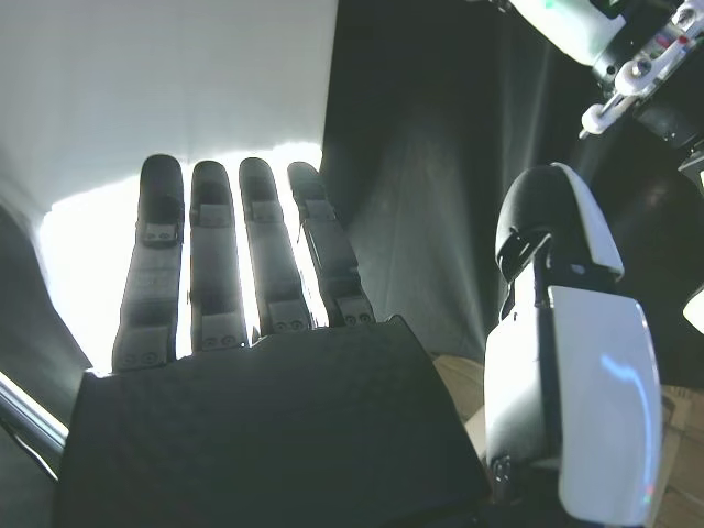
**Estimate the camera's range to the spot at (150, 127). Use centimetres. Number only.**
56.6

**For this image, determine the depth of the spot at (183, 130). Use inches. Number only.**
23.8

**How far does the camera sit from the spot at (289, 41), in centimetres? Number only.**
66.8

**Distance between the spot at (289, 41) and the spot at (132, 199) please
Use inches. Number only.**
16.7

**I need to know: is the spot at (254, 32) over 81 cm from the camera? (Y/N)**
N

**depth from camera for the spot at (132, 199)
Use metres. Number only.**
0.600

